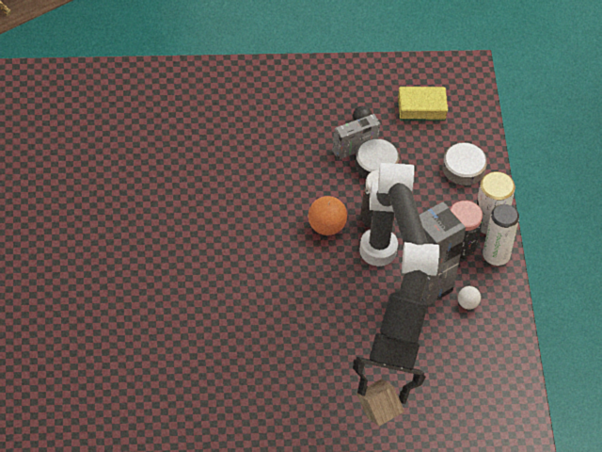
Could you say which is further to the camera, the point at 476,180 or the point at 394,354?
the point at 476,180

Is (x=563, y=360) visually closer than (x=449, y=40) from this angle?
Yes

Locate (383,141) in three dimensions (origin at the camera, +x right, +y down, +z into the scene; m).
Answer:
(0.162, -0.165, 4.551)

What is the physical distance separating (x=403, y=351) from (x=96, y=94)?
972 mm

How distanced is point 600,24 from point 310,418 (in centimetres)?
197.4

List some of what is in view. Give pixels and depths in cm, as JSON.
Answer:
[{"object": "can", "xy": [494, 195], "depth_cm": 438.0}]

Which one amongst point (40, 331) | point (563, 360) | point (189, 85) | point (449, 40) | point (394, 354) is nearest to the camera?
point (394, 354)

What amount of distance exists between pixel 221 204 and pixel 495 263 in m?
0.539

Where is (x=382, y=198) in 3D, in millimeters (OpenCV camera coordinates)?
(148, -50, 4200)

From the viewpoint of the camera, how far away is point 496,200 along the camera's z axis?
14.375 feet

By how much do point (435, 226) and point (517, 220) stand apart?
0.657 feet

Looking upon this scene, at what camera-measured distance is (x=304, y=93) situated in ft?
15.276

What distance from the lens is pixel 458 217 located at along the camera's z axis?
4370 millimetres

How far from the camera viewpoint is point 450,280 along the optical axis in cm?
434.7

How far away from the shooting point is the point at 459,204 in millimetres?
4388

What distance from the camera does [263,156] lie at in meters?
4.555

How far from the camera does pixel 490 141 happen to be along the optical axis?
4613 millimetres

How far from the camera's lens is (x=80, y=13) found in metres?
5.738
